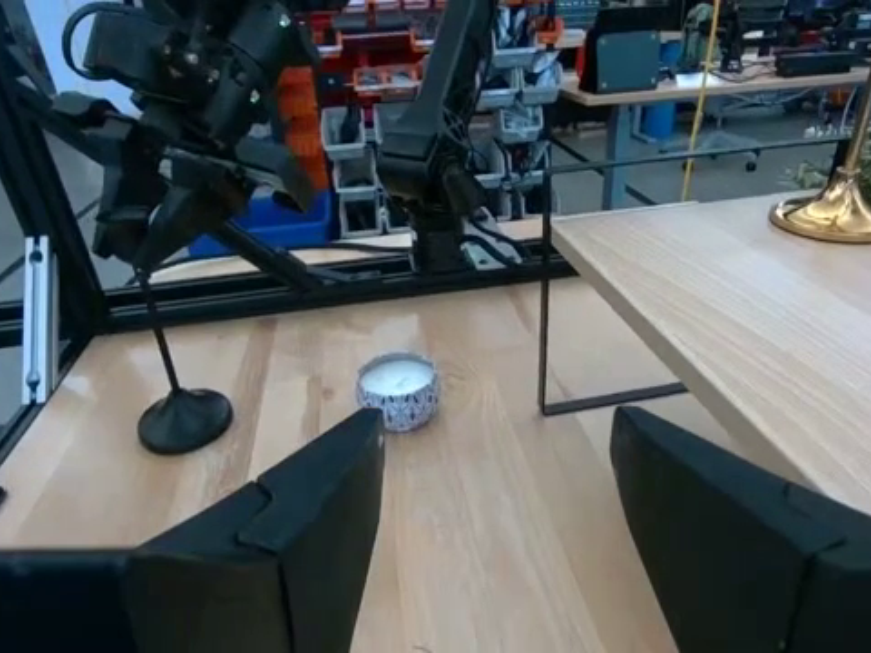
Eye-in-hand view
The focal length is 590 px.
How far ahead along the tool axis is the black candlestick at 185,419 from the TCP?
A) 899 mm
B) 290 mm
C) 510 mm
B
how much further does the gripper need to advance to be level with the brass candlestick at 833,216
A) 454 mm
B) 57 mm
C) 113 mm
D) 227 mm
D
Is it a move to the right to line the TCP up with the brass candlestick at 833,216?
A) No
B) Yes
B
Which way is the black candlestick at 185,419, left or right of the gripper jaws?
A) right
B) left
B
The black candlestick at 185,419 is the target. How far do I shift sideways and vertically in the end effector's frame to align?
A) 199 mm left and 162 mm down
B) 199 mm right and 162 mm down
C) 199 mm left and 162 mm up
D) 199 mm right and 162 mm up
A
